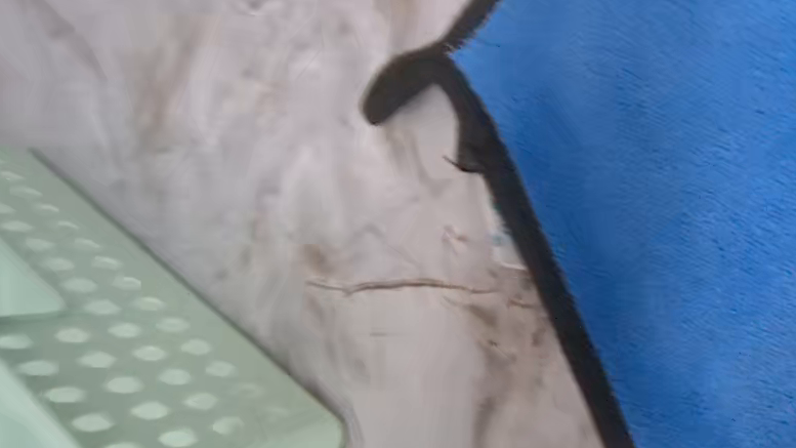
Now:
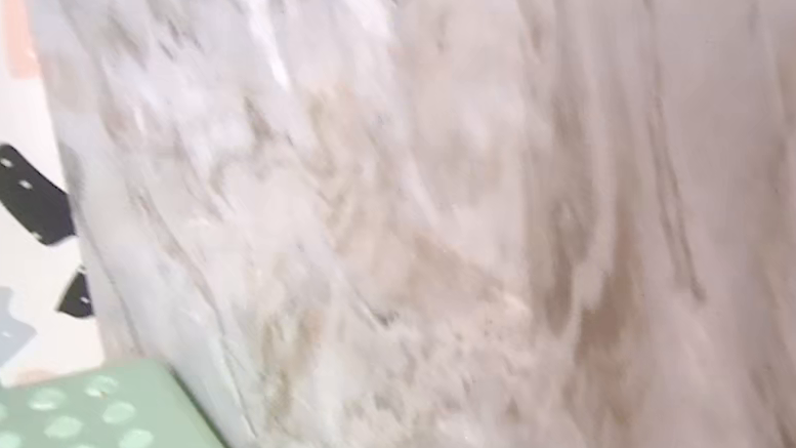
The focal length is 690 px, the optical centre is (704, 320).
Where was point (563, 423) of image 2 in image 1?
[375, 19]
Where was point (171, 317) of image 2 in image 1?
[43, 100]
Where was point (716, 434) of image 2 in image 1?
out of view
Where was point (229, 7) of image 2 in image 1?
out of view
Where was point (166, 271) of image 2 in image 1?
[48, 53]
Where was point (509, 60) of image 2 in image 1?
out of view
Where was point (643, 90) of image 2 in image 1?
out of view
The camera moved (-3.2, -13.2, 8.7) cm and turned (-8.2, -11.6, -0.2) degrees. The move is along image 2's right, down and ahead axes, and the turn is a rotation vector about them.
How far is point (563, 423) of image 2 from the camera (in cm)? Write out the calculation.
Same point in image 1: (375, 19)
Lens distortion: small, but non-square pixels can throw off triangulation
Depth by eye ≈ 12.2 cm
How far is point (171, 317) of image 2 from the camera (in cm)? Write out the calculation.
Same point in image 1: (43, 100)
Lens distortion: small, but non-square pixels can throw off triangulation
Depth by eye ≈ 23.6 cm
